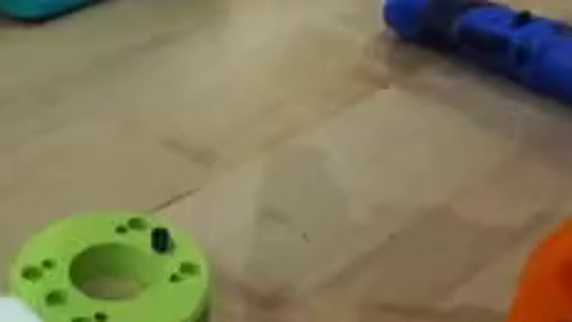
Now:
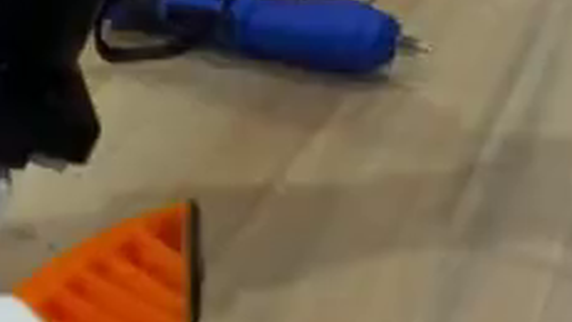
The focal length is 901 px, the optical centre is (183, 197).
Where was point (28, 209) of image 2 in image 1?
[289, 195]
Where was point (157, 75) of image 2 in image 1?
[436, 94]
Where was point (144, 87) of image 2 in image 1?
[421, 104]
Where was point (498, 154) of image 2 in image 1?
out of view
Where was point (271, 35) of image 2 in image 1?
[565, 74]
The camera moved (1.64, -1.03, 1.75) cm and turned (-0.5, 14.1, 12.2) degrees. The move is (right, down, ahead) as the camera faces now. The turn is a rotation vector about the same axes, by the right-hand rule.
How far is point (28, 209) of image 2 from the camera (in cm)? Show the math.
Same point in image 1: (289, 195)
Lens distortion: small
Corrected for the turn = (289, 195) rotated by (0.5, -14.1, -12.2) degrees = (64, 188)
Shift in x = 64 - 28 = 36 px
Pixels from centre = 64 - 183 = -119 px
Depth = (focal length * move right - pixels from centre * move ahead) / shift = (901 * 1.64 - (-119) * 1.75) / 36 = (1477.64 - (-208.25)) / 36 = 1685.89 / 36 = 46.8 cm
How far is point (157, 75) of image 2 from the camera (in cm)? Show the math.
Same point in image 1: (436, 94)
Lens distortion: small
Corrected for the turn = (436, 94) rotated by (0.5, -14.1, -12.2) degrees = (183, 63)
Shift in x = 183 - 157 = 26 px
Pixels from centre = 183 - 183 = 0 px
Depth = (focal length * move right - pixels from centre * move ahead) / shift = (901 * 1.64 - 0 * 1.75) / 26 = (1477.64 - 0) / 26 = 1477.64 / 26 = 56.8 cm
